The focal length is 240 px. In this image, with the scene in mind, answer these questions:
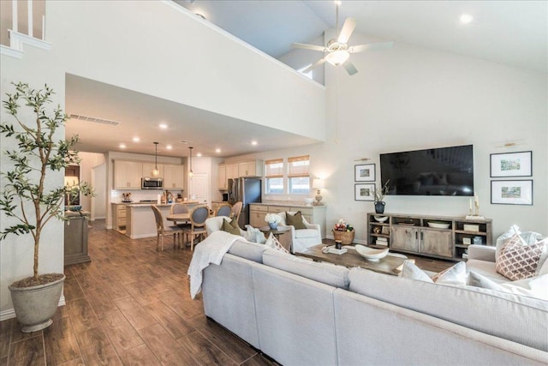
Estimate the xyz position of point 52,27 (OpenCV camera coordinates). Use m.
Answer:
(-2.38, -1.67, 2.59)

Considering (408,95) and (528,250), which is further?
(408,95)

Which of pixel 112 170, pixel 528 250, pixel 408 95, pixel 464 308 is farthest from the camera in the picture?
pixel 112 170

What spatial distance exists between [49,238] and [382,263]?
3735mm

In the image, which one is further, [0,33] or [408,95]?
[408,95]

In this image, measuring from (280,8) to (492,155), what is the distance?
549 cm

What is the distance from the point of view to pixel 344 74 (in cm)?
613

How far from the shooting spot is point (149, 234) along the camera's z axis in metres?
6.55

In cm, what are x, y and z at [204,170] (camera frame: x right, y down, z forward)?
(-266, -49, 915)

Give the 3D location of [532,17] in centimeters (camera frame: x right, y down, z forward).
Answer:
(295, -189, 275)

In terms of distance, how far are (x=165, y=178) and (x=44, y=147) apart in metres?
6.72

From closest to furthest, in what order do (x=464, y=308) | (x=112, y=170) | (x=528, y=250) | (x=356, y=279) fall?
(x=464, y=308)
(x=356, y=279)
(x=528, y=250)
(x=112, y=170)

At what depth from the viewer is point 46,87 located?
97.3 inches

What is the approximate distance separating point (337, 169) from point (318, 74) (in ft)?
9.22

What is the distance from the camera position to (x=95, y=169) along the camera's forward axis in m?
10.5

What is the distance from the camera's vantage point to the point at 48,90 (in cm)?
241

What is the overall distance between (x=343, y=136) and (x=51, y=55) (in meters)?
5.48

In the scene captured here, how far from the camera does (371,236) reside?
5.30 meters

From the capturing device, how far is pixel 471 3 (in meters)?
2.98

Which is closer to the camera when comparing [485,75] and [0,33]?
[0,33]

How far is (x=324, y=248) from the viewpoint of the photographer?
353cm

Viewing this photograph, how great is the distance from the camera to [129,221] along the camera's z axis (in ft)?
21.1

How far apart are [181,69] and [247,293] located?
3227 mm
